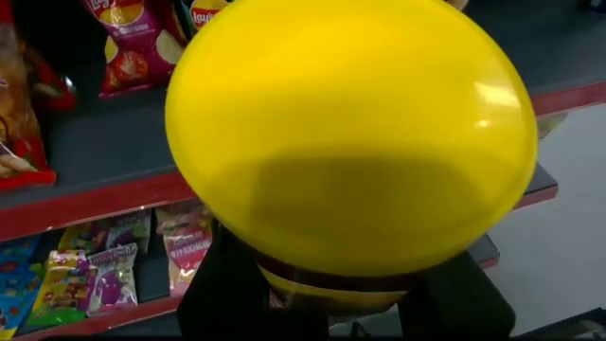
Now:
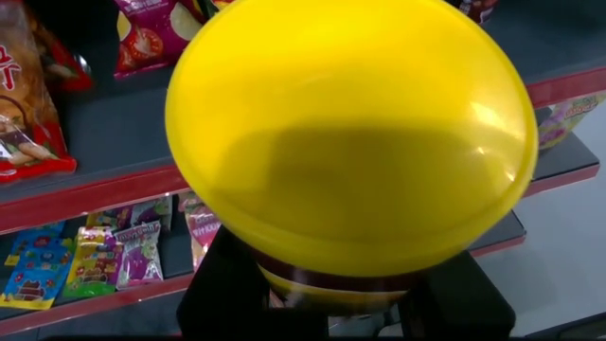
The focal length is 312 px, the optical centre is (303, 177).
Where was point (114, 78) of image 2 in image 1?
[98, 97]
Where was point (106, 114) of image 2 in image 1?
[89, 130]
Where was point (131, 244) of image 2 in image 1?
[105, 268]
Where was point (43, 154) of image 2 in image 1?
[22, 166]
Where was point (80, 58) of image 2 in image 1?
[66, 78]
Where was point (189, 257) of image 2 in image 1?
[166, 279]
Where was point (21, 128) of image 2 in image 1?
[2, 140]
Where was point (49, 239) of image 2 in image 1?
[17, 264]
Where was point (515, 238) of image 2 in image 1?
[490, 259]
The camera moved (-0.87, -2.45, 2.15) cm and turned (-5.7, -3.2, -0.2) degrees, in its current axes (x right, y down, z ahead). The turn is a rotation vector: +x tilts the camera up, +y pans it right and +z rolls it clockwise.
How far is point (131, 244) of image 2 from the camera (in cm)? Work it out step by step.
Same point in image 1: (105, 268)
Lens distortion: small
Corrected for the turn = (105, 268) rotated by (5.7, 3.2, 0.2) degrees = (133, 232)
Disparity in y = 232 - 244 = -12 px
Pixels from centre = 232 - 177 = 55 px
Depth = (focal length · move down - pixels from centre · move ahead) / disparity = (312 · (-2.45) - 55 · 2.15) / (-12) = (-764.4 - 118.25) / (-12) = -882.65 / (-12) = 73.6 cm
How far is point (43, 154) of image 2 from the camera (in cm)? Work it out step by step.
Same point in image 1: (22, 166)
Lens distortion: small
Corrected for the turn = (22, 166) rotated by (5.7, 3.2, 0.2) degrees = (50, 135)
Disparity in y = 135 - 154 = -19 px
Pixels from centre = 135 - 177 = -42 px
Depth = (focal length · move down - pixels from centre · move ahead) / disparity = (312 · (-2.45) - (-42) · 2.15) / (-19) = (-764.4 - (-90.3)) / (-19) = -674.1 / (-19) = 35.5 cm
